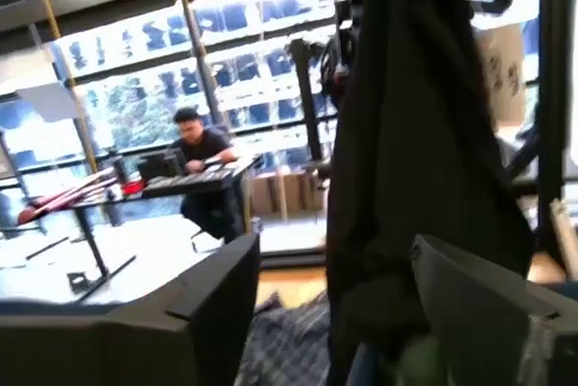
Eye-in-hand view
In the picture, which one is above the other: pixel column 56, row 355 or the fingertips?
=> the fingertips
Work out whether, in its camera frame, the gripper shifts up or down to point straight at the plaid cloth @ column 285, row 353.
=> down
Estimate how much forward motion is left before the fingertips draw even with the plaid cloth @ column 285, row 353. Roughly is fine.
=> 29 cm
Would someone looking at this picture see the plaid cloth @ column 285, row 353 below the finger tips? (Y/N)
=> Y
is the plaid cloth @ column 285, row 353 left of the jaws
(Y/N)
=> Y
